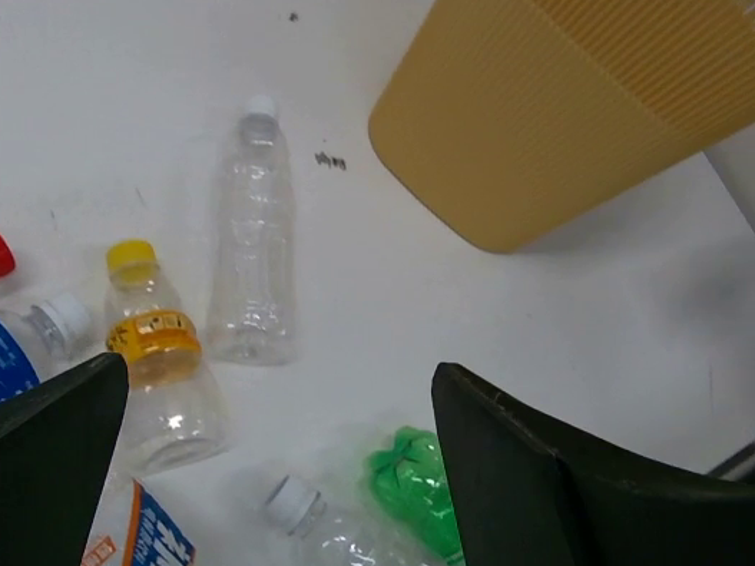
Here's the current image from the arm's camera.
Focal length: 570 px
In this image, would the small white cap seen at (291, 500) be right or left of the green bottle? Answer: left
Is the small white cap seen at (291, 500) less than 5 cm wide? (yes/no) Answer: yes
